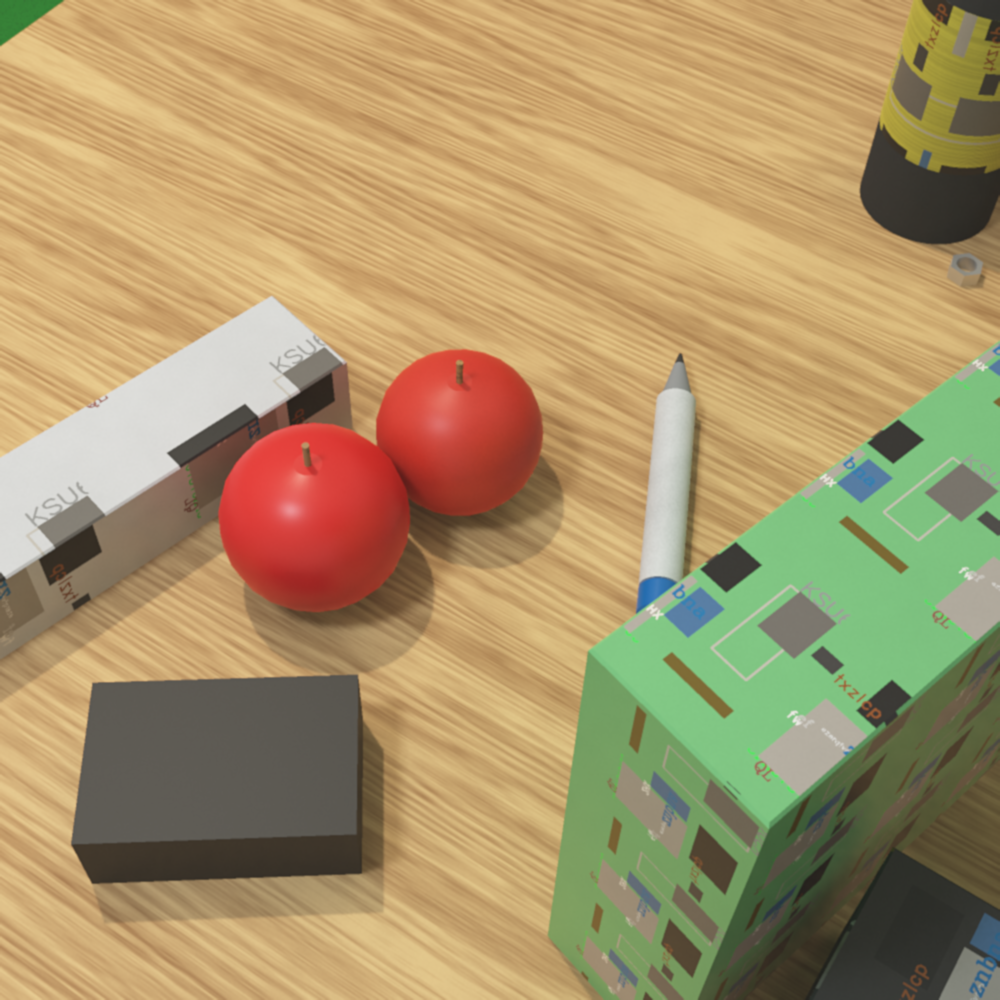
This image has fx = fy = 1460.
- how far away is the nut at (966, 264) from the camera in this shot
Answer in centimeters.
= 63.7
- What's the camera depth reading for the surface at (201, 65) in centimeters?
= 71.0
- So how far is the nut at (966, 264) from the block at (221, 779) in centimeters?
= 39.2
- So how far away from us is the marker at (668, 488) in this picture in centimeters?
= 54.5
